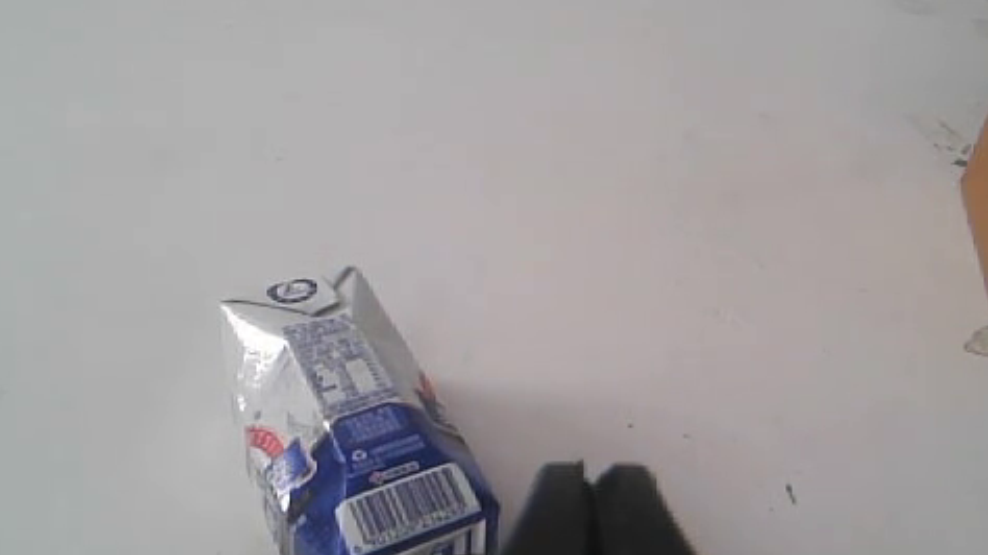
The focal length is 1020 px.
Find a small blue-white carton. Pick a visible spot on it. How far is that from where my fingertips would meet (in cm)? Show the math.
Where the fingertips would meet: at (596, 538), depth ~ 12.0 cm
Small blue-white carton: at (353, 478), depth ~ 24.7 cm
Forward = object depth - fingertip depth = 24.7 - 12.0 = 12.7 cm
Right of the fingertips ~ -5.7 cm
Down from the fingertips ~ 1.9 cm
Distance = sqrt(forward**2 + right**2 + down**2) = sqrt(12.7**2 + (-5.7)**2 + 1.9**2) = 14.0 cm
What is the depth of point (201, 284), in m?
0.369
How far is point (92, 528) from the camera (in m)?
0.283
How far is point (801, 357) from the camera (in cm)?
37.9
